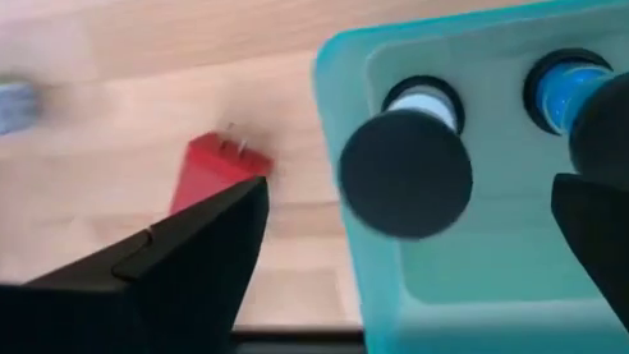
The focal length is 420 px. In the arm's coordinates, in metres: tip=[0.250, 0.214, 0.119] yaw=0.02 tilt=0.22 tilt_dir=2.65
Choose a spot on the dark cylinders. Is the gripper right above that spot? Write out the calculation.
Dark cylinders: at (404, 171)
Where the gripper would land: (426, 156)
Offset right in the picture ≈ -0.007 m
Offset up in the picture ≈ -0.006 m
Picture right, in the arm's axes = (cos(yaw), sin(yaw)) = (cos(0.02), sin(0.02)) = (1.000, 0.020)
Picture up, in the arm's axes = (-sin(yaw), cos(yaw)) = (-0.020, 1.000)
Move = offset right * picture right + offset up * picture up = -0.007 * (1.000, 0.020) + (-0.006) * (-0.020, 1.000) = (-0.007, -0.006) m
Target = tip + move = (0.250, 0.214) + (-0.007, -0.006) = (0.243, 0.208) m
Length of the move = sqrt((-0.007)^2 + (-0.006)^2) = 0.009 m
Lined up (within 0.02 m)? 0.009 < 0.02, so yes
